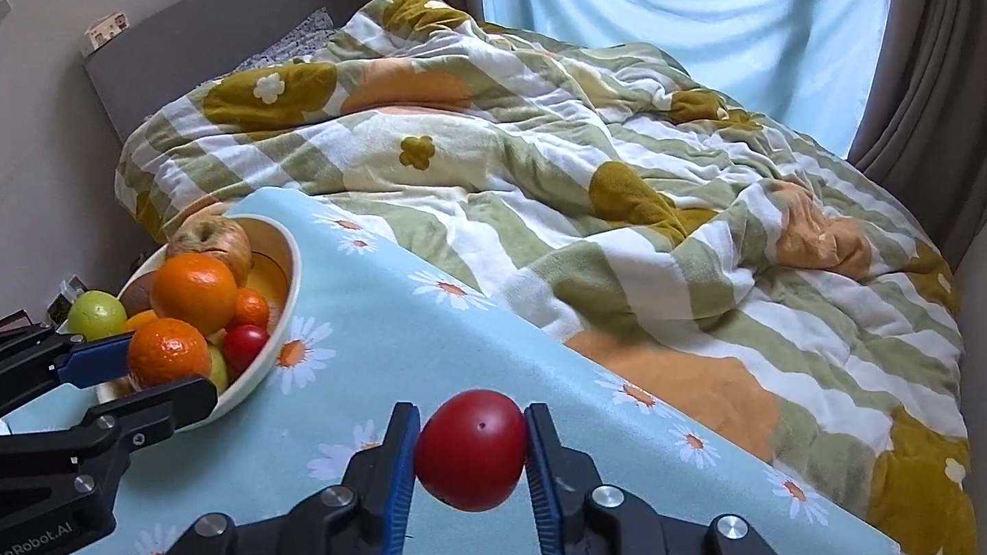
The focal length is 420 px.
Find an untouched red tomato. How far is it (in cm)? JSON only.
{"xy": [471, 448], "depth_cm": 10.4}
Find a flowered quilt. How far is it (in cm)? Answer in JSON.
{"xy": [677, 197], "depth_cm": 60.5}
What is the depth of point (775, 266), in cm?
51.9
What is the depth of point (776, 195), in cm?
51.9
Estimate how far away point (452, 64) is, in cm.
72.9
